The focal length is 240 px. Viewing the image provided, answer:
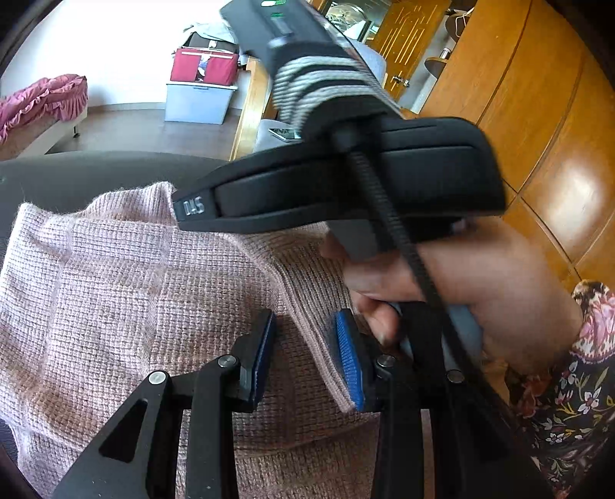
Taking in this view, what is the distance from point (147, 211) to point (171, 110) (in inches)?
76.66

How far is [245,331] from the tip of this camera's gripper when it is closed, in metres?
0.04

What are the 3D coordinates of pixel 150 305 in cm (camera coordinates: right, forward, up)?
(-7.7, 10.1, -2.5)

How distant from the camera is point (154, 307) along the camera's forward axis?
0.10 m

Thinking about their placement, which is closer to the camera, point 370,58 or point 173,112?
point 370,58

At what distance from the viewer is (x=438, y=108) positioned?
0.97 m

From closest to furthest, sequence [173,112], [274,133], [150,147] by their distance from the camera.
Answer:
[274,133], [150,147], [173,112]

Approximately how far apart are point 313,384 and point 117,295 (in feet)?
0.37

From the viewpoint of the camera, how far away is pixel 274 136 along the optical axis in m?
0.58

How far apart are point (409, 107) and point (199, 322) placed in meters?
2.27

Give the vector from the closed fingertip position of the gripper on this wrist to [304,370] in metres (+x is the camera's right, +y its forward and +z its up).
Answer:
(0.001, -0.026, -0.020)

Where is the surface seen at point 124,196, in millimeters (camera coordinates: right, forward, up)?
(-124, 127, 42)

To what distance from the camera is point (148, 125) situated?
1326mm

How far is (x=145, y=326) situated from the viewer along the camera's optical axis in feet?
0.31

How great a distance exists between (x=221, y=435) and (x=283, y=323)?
0.07 m

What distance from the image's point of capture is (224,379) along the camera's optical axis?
0.222 ft

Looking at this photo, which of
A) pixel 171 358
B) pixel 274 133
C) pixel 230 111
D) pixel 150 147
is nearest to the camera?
pixel 171 358

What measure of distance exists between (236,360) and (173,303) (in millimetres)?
54

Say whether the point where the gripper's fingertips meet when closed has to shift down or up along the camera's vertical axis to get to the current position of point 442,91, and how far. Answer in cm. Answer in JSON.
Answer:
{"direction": "up", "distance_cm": 95.8}

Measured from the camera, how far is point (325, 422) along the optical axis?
9.1 cm

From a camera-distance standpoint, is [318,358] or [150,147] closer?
[318,358]

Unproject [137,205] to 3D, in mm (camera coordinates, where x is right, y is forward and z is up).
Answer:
(-113, 130, 34)

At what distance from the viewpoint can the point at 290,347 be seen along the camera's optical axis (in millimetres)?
110

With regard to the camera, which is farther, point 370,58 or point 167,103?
point 167,103

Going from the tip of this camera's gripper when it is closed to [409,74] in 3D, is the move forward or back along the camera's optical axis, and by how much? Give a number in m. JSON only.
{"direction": "forward", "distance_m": 1.231}

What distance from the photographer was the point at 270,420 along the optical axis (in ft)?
0.28
